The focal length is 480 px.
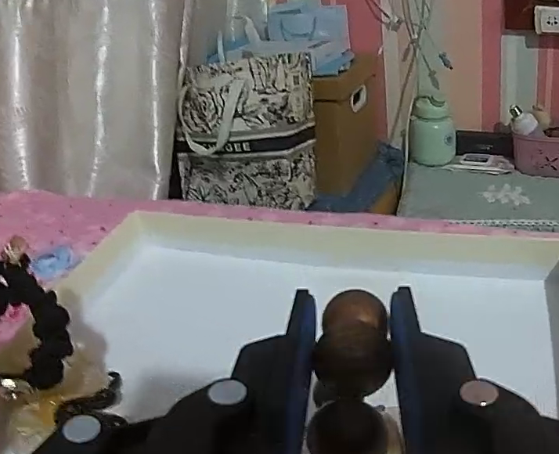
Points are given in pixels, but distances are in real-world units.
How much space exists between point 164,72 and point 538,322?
62.7cm

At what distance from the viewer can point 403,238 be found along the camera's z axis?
1.017 ft

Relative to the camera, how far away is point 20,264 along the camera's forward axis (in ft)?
0.672

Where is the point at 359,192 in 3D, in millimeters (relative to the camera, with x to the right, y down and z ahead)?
(180, -78, 1070)

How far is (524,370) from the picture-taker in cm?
23.3

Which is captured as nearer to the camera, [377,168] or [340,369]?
[340,369]

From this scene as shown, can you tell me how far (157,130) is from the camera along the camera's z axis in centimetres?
72.8

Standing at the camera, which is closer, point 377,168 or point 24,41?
point 24,41

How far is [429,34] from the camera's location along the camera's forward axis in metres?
1.035

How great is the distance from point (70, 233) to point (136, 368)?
7.51 inches

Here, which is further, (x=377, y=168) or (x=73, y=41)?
(x=377, y=168)

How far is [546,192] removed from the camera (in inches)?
36.40

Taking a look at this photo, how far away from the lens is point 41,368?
0.751 feet

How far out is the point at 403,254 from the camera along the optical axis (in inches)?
12.40

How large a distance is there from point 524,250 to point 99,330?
29.1cm

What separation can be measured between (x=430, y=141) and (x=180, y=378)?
972 mm

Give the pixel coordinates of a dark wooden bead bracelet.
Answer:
[348,436]

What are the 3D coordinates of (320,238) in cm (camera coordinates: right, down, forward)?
(2.8, 0.8, 33.4)
